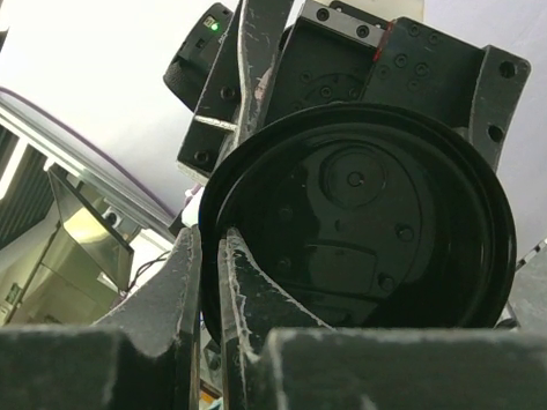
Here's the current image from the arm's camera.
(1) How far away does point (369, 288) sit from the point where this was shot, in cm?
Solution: 16.2 cm
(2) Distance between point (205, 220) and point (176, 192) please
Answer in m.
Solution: 0.806 m
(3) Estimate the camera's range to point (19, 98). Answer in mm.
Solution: 909 mm
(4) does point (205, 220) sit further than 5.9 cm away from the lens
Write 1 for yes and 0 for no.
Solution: 1
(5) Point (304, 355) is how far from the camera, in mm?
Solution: 34 mm
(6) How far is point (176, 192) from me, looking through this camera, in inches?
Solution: 36.7 in
